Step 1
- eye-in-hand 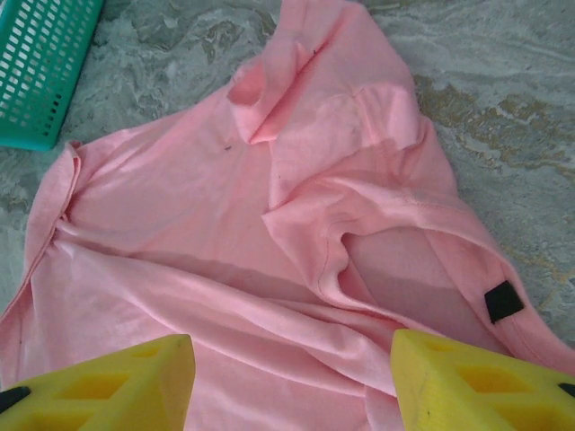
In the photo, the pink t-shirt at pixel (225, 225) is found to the left of the gripper.
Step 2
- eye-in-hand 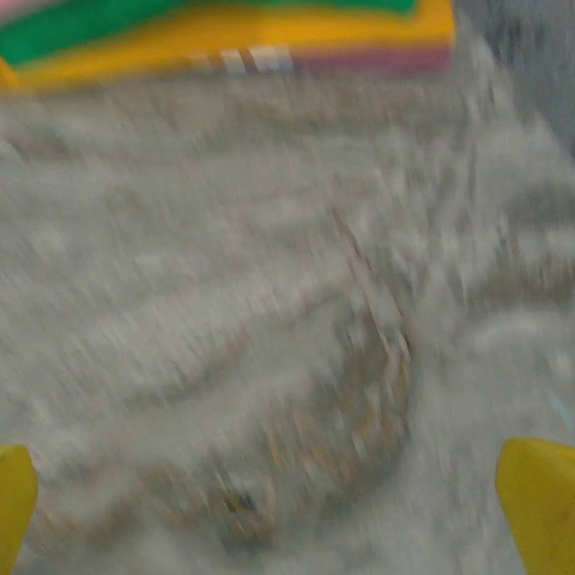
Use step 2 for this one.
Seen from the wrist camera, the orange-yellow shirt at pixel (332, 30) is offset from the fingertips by 35 mm to the right.
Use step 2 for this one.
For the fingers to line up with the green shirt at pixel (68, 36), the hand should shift 88 mm to the left.
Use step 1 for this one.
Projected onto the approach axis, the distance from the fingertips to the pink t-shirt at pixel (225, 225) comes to 200 mm.
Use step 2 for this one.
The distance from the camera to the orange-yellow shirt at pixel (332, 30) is 235 mm.
